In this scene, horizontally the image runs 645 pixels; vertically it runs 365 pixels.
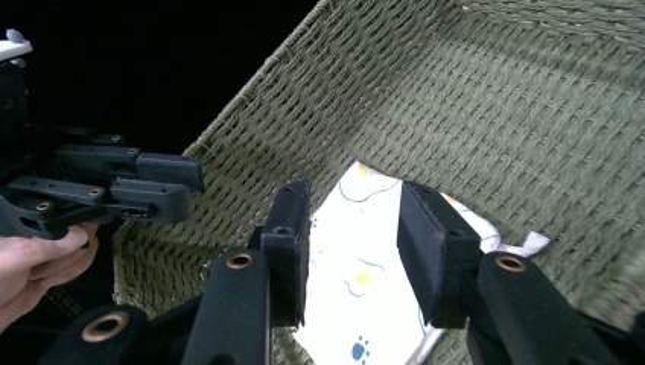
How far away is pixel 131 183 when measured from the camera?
18.8cm

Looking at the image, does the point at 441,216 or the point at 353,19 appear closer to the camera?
the point at 441,216

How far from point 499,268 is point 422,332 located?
0.510 feet

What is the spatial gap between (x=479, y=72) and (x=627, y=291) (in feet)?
0.632

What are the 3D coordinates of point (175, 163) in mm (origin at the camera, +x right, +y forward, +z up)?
(-91, 205, 12)

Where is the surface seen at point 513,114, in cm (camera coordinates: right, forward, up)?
(14.7, 25.2, 5.2)

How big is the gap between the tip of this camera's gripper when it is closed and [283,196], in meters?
0.028

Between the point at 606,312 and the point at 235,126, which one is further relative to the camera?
the point at 235,126

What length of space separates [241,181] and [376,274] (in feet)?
0.500

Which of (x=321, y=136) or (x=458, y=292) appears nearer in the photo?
(x=458, y=292)

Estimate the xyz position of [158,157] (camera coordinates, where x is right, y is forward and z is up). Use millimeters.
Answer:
(-103, 207, 16)

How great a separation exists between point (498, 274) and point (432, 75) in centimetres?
29.1

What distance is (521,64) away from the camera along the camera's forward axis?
0.266m

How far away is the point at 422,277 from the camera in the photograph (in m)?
0.084

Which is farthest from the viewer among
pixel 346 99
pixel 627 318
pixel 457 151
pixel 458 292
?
pixel 346 99

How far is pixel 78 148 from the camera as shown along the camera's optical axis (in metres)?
0.209

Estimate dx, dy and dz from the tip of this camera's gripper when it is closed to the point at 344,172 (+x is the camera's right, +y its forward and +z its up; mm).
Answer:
(13, 212, 16)

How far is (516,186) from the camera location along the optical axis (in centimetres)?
22.7

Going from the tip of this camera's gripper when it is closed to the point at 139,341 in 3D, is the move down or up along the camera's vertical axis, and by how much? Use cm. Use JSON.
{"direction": "down", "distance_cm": 1.9}

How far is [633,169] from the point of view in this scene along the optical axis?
0.631 feet

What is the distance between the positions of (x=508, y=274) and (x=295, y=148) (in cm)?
27.1

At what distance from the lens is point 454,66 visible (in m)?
0.306

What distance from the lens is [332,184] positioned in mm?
326

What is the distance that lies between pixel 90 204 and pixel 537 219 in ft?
0.876

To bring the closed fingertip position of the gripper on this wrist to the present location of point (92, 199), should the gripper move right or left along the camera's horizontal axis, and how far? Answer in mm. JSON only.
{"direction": "left", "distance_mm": 135}

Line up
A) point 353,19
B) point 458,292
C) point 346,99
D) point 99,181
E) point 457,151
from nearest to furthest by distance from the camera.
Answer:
point 458,292 < point 99,181 < point 457,151 < point 353,19 < point 346,99

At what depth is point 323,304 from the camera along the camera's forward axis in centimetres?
25.2
